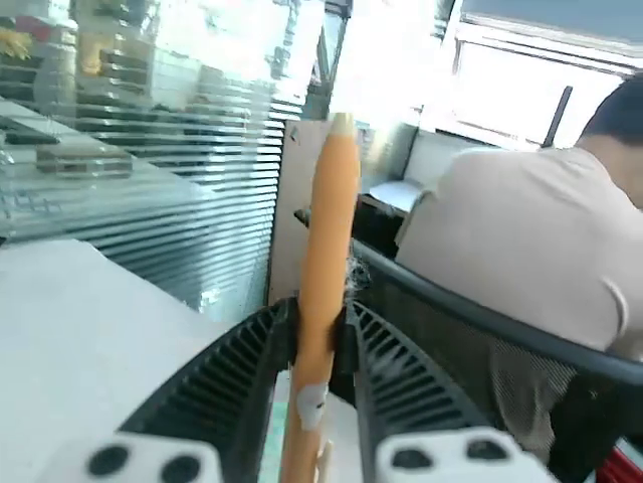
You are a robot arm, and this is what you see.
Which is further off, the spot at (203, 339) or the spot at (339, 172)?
The spot at (203, 339)
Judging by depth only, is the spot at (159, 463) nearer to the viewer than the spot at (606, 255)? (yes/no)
Yes
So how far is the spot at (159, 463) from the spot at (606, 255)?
62.2 centimetres
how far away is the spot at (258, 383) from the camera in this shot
9.9 centimetres
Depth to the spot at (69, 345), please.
52.4 centimetres
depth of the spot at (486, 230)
64.1 centimetres
